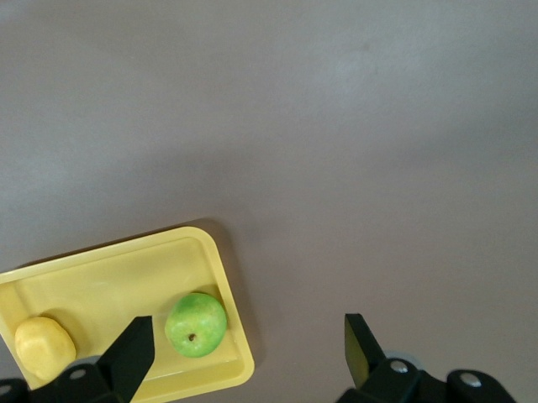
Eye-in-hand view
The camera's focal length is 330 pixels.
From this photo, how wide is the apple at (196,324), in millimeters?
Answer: About 79 millimeters.
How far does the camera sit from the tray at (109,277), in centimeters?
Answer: About 46.7 centimeters.
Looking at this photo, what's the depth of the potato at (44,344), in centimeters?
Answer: About 44.2 centimeters.
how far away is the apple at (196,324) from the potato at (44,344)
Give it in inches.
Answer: About 8.7 inches.
